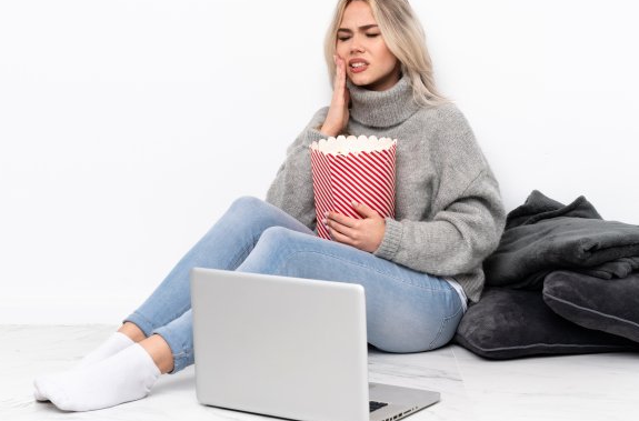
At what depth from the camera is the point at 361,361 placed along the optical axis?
6.07 feet

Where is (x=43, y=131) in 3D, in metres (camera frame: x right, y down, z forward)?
(-0.76, -0.22, 2.98)

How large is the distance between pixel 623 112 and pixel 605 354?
26.7 inches

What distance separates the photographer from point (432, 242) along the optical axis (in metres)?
2.37

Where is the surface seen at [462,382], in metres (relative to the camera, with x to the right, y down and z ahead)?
(0.30, 0.36, 2.26)

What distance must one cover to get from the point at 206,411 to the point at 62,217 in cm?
111

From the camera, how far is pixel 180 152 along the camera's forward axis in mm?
2942

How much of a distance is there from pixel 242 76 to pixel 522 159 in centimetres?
78

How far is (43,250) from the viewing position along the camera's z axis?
119 inches

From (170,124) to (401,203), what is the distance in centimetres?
75

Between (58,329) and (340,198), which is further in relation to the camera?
(58,329)

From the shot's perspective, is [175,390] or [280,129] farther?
[280,129]

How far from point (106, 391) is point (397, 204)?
0.84 meters

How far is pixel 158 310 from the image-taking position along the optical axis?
2.27 meters

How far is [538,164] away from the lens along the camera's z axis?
2.82 meters

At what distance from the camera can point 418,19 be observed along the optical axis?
107 inches

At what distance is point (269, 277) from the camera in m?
1.94

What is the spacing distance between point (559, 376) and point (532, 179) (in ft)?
2.29

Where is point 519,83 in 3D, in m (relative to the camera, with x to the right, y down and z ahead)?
(0.52, -0.33, 2.79)

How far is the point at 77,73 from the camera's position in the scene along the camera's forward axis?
294cm
